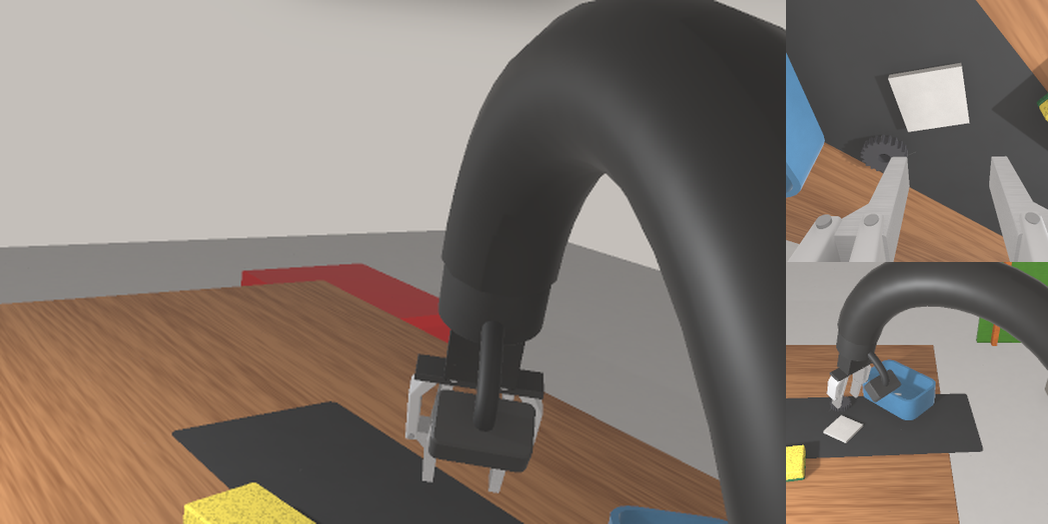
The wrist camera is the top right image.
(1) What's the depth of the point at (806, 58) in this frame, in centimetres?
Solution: About 20.5 cm
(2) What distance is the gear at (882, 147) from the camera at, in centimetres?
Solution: About 25.7 cm
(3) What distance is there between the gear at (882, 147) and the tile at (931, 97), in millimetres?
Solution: About 81 mm
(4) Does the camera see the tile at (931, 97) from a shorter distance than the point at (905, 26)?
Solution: No
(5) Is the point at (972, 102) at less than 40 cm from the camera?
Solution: Yes
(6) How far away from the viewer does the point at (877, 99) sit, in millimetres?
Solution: About 228 mm
